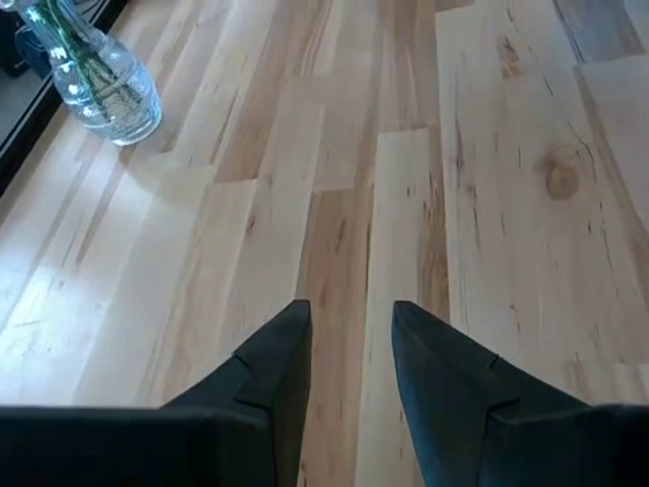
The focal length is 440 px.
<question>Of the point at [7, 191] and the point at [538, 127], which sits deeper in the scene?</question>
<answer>That would be the point at [7, 191].</answer>
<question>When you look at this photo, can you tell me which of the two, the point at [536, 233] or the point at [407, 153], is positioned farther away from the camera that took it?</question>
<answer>The point at [407, 153] is more distant.</answer>
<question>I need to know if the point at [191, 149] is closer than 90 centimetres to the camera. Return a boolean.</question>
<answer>true</answer>
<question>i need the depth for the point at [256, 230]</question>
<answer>29.5 centimetres, roughly.</answer>
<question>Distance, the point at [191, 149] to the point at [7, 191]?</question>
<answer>I get 19.9 centimetres.</answer>
